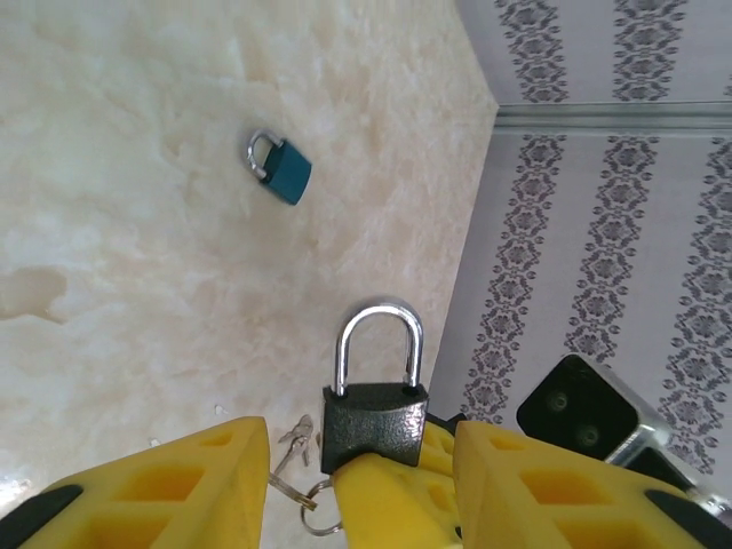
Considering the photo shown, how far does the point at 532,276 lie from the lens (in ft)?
2.408

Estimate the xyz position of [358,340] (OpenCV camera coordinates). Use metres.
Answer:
(0.000, 0.067, 0.489)

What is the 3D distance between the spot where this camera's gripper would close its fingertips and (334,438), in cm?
4.3

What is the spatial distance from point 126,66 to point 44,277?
0.373 feet

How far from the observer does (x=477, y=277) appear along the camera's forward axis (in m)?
0.771

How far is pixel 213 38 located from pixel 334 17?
13.1cm

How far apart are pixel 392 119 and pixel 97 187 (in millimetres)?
315

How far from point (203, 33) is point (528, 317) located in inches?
24.59

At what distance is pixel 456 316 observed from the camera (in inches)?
30.42

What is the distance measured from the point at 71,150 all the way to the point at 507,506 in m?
0.239

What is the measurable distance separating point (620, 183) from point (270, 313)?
24.12 inches

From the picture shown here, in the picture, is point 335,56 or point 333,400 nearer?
point 333,400

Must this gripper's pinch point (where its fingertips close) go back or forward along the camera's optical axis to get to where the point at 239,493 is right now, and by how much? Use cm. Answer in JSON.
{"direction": "back", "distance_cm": 2.1}

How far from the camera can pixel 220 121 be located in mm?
284

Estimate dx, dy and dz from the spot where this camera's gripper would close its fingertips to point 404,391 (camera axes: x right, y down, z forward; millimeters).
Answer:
(14, 1, 48)

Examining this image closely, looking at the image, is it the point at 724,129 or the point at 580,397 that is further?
the point at 724,129

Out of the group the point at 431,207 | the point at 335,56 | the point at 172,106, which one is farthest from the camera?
the point at 431,207

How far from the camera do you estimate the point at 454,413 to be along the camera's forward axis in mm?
746

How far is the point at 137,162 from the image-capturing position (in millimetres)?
244

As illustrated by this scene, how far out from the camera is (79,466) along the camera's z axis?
246 mm

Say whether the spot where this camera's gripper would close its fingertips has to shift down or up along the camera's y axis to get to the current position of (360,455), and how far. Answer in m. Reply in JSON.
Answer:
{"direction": "down", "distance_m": 0.020}

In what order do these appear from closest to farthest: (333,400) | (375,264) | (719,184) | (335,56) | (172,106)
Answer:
(333,400), (172,106), (335,56), (375,264), (719,184)

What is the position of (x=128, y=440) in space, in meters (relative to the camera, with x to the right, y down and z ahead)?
(-0.138, 0.098, 0.269)

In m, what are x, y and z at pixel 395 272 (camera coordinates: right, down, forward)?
(0.043, -0.006, 0.535)

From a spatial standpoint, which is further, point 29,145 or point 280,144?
point 280,144

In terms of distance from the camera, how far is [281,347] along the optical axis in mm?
378

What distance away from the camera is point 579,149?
2.418ft
